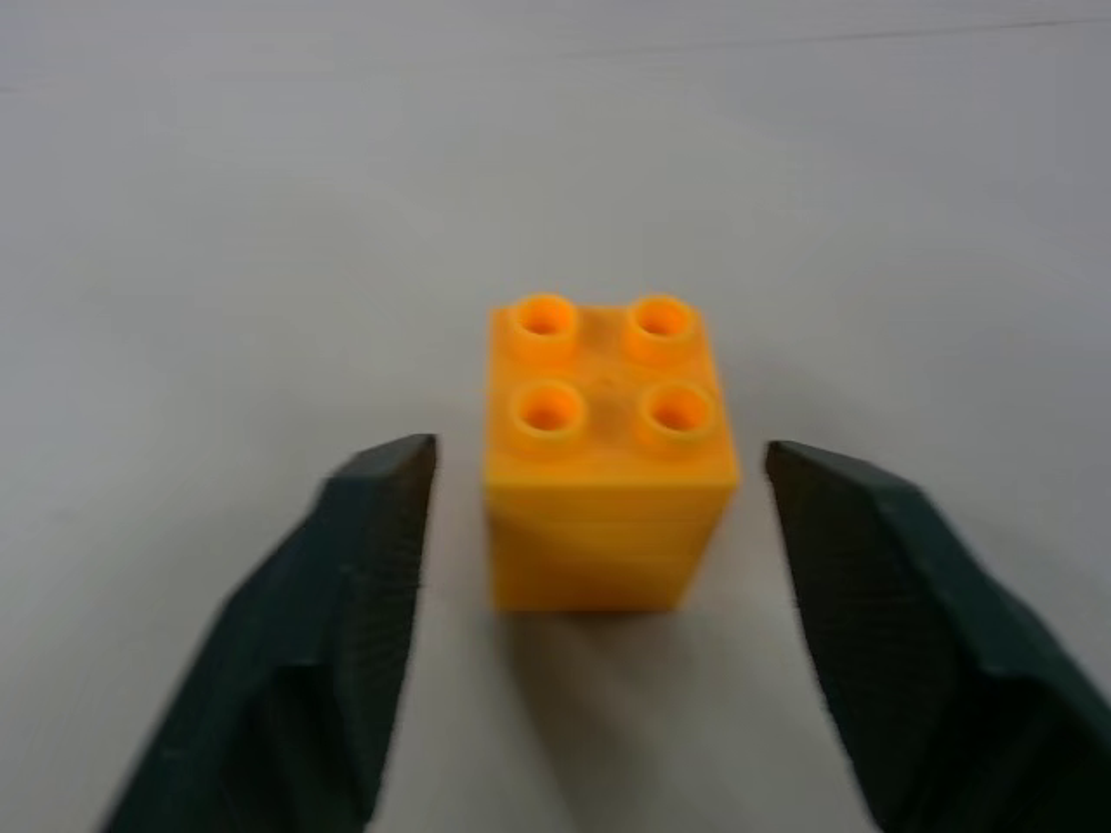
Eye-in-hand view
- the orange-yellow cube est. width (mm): 32
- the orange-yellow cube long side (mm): 46
